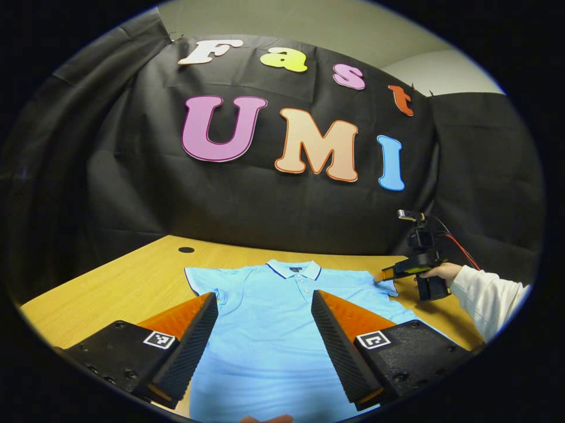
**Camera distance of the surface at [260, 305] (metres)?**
0.302 m

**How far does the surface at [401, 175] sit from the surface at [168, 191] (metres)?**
0.966 m

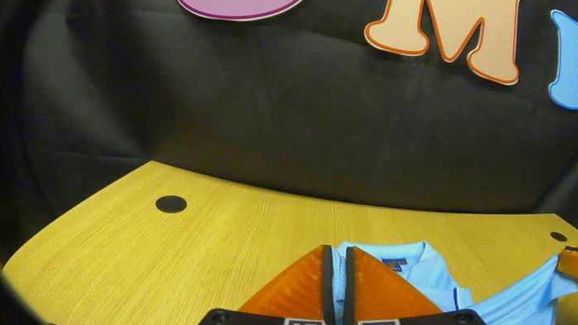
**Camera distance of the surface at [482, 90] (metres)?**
0.361 m

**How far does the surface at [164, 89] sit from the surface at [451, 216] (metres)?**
0.625 m

